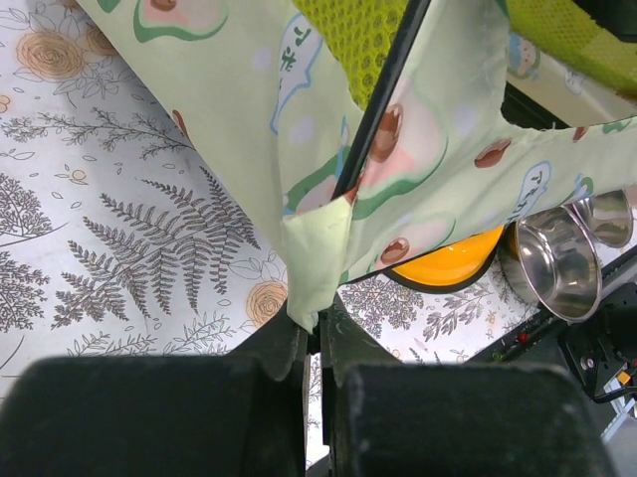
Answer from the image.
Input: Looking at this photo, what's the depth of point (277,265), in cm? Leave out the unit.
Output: 30
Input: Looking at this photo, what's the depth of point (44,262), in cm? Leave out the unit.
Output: 23
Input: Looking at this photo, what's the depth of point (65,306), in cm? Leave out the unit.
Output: 23
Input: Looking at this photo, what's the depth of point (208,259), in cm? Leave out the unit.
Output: 28
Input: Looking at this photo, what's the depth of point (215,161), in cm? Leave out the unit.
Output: 19
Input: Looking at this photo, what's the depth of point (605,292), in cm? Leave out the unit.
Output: 49
